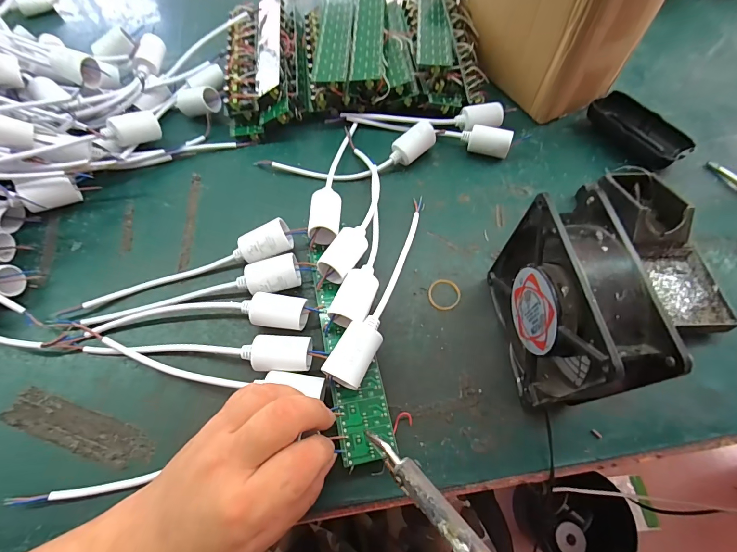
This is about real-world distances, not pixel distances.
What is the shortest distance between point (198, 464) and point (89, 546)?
0.075m

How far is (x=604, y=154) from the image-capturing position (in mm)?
408

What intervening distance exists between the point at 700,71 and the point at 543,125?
0.287 meters

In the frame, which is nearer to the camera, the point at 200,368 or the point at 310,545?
the point at 200,368

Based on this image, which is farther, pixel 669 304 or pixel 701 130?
pixel 701 130

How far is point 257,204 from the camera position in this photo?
1.233ft

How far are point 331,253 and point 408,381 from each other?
122 mm

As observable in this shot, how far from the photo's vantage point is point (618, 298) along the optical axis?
0.195m

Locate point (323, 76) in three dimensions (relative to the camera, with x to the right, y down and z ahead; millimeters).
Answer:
(-49, -217, 386)

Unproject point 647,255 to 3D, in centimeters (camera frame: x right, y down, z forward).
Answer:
(26.1, -1.9, 33.2)

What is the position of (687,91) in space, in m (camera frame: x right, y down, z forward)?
(0.429, -0.249, 0.478)

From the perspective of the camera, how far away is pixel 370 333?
263 mm

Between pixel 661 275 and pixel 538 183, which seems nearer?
pixel 661 275

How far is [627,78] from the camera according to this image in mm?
485

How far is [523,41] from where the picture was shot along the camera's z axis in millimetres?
393

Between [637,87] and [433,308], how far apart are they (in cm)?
44.5

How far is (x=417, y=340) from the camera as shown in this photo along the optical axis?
30.2 centimetres

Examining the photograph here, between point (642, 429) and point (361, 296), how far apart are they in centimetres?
23.6

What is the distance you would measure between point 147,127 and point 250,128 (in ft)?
0.350

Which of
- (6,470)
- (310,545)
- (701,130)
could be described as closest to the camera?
(6,470)

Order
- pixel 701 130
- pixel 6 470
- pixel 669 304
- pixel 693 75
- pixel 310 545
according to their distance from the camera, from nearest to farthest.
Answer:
pixel 6 470
pixel 669 304
pixel 310 545
pixel 701 130
pixel 693 75

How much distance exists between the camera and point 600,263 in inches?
7.99

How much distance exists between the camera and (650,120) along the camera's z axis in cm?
41.2
